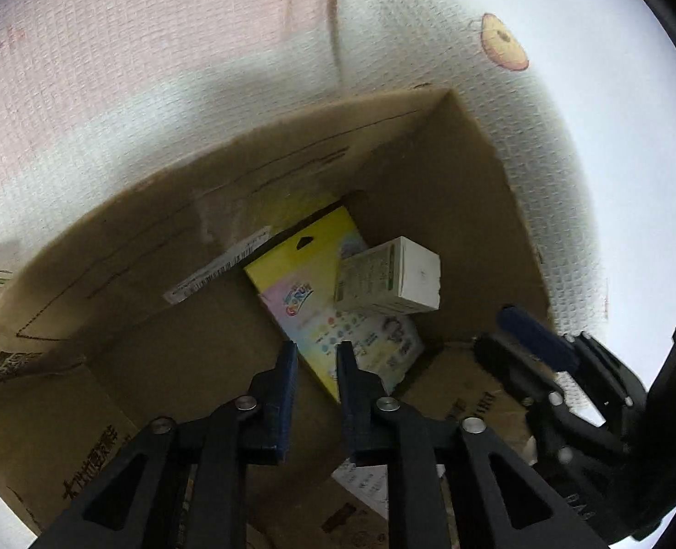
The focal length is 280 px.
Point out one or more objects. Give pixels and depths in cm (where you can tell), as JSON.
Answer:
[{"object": "open cardboard box", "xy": [419, 165], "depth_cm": 19.5}, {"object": "small white carton", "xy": [391, 275]}]

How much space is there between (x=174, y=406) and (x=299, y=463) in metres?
0.131

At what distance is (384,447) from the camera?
63mm

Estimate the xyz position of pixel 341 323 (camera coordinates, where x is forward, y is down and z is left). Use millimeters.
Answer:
(253, 44, -3)

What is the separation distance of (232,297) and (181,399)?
0.325 feet

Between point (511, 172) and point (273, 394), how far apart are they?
0.206m

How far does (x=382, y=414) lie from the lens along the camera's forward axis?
0.072 metres

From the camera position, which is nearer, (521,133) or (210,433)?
(210,433)

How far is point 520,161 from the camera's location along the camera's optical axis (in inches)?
6.43

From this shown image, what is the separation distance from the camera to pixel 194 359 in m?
0.204

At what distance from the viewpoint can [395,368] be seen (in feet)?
0.898

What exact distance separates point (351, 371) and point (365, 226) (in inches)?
7.29

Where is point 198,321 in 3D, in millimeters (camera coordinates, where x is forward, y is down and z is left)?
(211, 38, 114)

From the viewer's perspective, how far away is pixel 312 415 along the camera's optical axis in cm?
24.6

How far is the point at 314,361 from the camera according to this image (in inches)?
9.38

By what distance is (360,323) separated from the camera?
26.1 cm

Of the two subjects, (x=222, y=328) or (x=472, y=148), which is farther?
(x=222, y=328)

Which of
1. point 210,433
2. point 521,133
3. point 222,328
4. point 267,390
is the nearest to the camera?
point 210,433
